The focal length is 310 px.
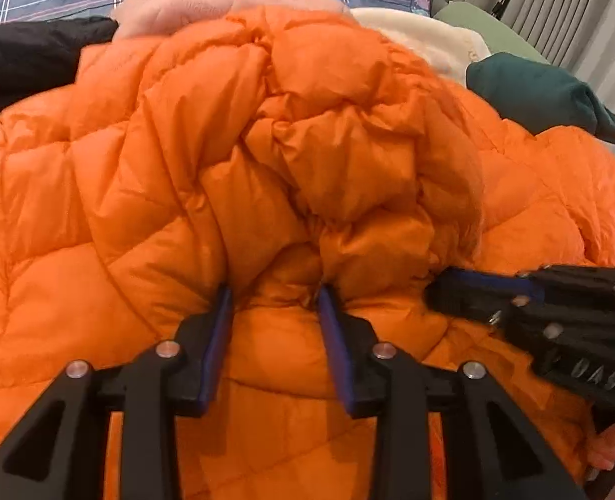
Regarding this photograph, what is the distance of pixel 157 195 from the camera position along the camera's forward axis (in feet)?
0.32

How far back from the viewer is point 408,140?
10.1cm

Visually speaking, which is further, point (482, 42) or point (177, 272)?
point (482, 42)

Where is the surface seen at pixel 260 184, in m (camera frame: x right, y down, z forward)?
(-0.016, -0.022, 0.102)

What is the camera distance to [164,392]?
62 mm

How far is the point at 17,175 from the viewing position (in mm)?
88

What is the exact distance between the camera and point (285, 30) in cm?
10.4

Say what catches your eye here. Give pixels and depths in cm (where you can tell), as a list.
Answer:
- dark green garment (532, 92)
- orange quilted puffer jacket (153, 177): 9.5 cm

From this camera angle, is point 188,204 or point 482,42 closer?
point 188,204

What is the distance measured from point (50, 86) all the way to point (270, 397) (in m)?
0.23

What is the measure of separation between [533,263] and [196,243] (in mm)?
182

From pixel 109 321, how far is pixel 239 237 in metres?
0.06

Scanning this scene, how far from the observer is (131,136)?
3.87 inches

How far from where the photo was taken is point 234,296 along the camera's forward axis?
0.12 meters

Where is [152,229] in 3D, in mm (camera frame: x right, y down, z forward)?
(-55, -6, 98)

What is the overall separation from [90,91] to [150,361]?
0.13 meters

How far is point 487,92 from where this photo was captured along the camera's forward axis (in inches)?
16.15

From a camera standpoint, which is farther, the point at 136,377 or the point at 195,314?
the point at 195,314
